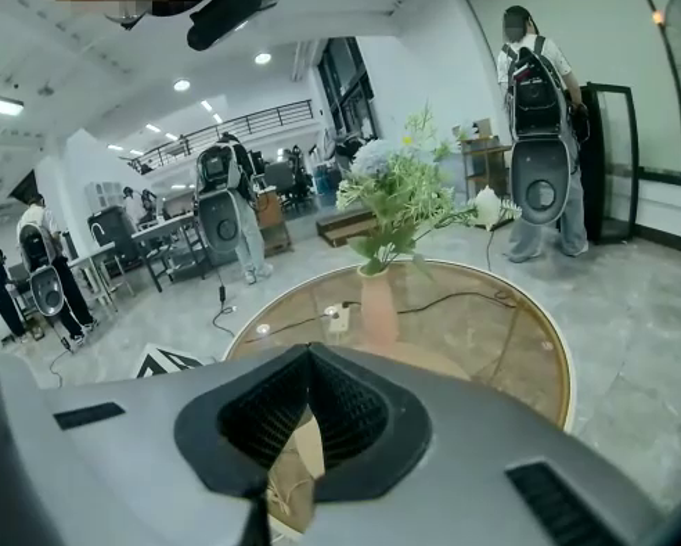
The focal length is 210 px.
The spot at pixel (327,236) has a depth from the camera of 225 centimetres.
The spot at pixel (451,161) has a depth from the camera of 190 centimetres.
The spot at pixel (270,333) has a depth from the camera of 49 centimetres.
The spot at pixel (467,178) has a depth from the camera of 167 centimetres.
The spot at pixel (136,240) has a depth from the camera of 168 centimetres.
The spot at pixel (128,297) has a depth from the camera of 204 centimetres.
